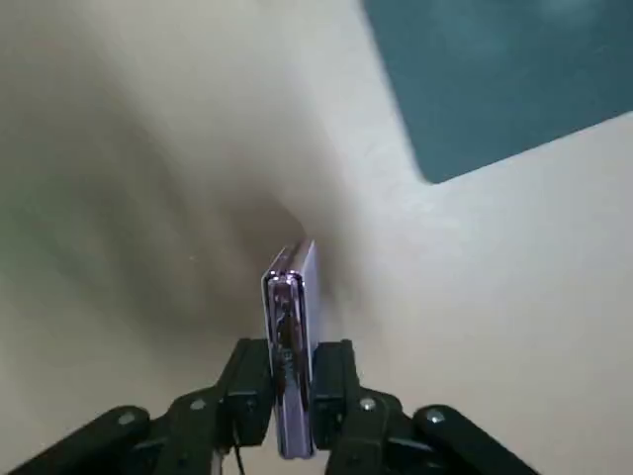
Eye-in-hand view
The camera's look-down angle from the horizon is 80 deg.
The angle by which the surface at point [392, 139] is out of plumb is 90 deg.
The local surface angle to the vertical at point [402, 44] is 89 deg.
